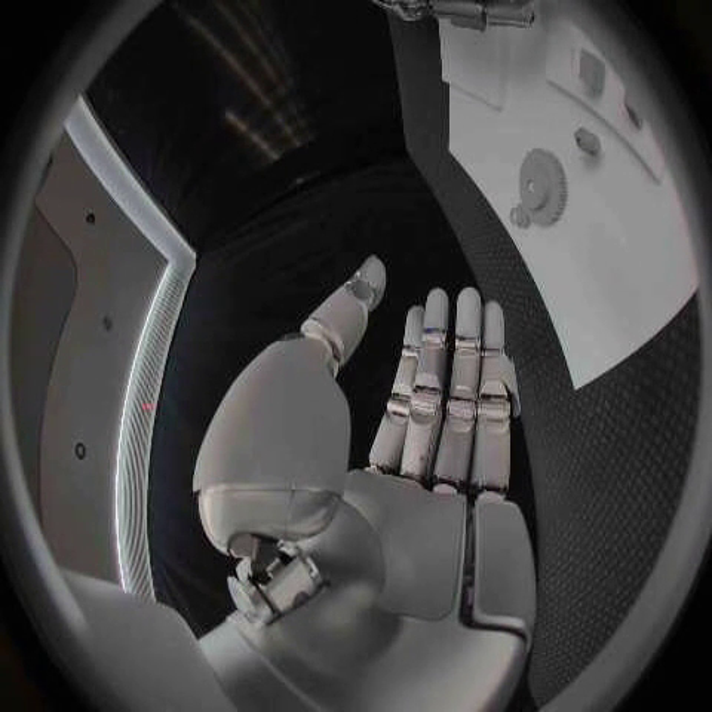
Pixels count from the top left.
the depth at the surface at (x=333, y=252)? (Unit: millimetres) 831 millimetres
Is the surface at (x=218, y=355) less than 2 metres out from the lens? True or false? true
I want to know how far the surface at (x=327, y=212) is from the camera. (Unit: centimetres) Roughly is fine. 94 centimetres
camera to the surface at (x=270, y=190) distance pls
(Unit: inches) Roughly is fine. 42 inches
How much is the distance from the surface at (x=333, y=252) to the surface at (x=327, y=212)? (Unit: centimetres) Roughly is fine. 27 centimetres
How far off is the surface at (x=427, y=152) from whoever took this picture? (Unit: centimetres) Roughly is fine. 44 centimetres
